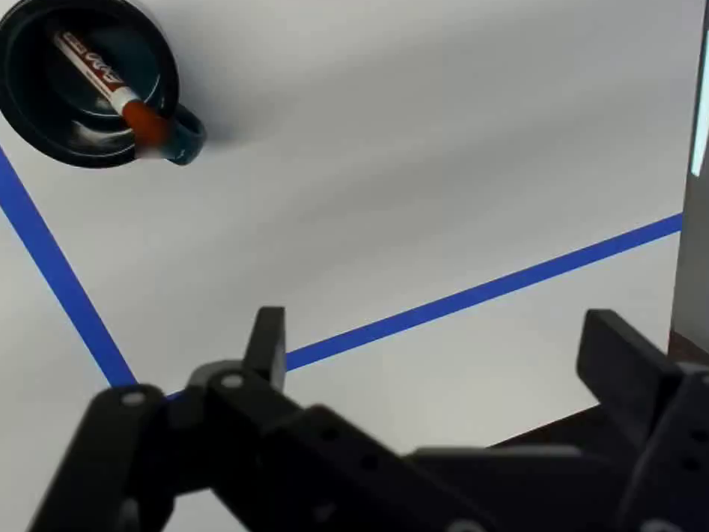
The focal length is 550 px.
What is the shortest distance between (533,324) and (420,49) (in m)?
0.342

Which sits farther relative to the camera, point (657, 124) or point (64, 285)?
point (657, 124)

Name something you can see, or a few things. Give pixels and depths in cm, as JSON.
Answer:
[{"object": "marker", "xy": [102, 76], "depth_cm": 33.2}]

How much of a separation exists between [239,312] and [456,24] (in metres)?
0.316

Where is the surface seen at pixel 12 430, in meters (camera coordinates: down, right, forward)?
(0.161, -0.335, 0.521)

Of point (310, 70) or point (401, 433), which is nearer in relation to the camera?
point (310, 70)

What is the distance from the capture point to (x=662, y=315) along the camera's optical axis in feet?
2.261

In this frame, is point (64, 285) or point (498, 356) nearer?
point (64, 285)

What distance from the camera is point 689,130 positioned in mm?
561

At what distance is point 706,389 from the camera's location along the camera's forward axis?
116 millimetres

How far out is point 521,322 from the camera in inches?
24.86

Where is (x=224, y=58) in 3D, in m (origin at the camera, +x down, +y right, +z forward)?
(-0.157, -0.099, 0.411)

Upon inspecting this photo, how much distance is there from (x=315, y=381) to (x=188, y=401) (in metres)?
0.488

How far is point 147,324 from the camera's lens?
503 mm

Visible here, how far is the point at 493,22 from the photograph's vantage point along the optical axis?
0.454 m

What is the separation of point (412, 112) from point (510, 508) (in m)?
0.423

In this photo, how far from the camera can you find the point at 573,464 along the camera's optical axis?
0.095 meters

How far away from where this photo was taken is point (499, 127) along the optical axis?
502mm
